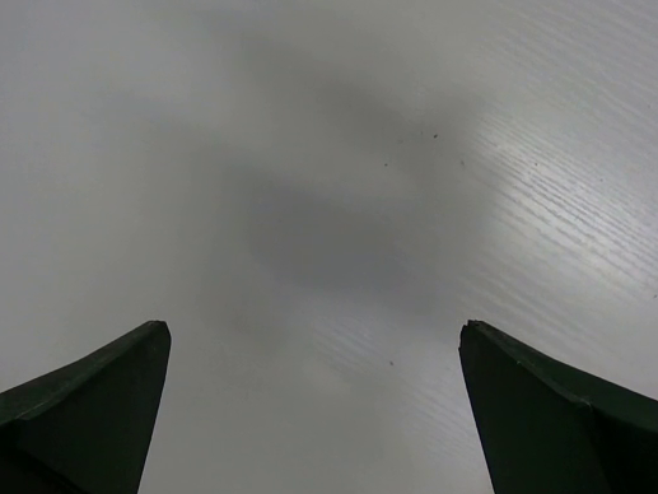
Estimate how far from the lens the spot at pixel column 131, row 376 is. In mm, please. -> 118 mm.
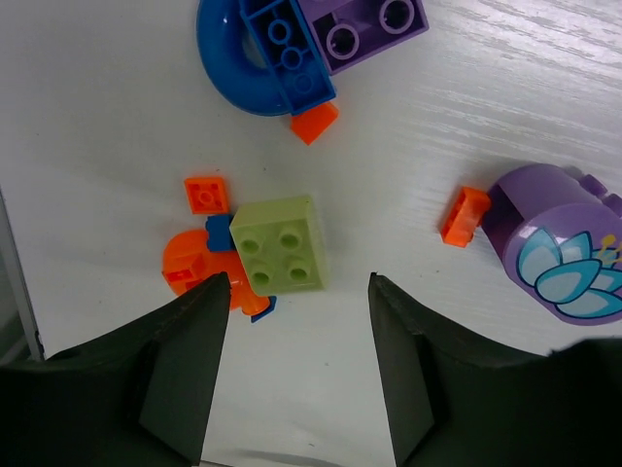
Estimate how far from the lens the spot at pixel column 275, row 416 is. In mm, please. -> 251 mm.
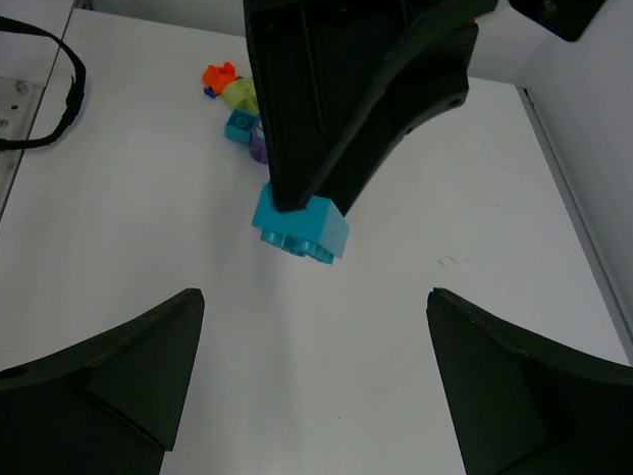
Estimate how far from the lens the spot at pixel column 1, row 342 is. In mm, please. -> 331 mm.
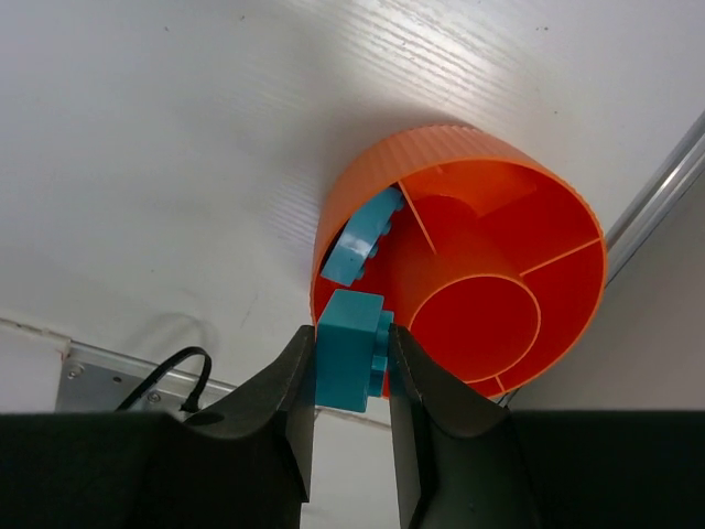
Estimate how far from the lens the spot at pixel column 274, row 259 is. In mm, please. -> 304 mm.
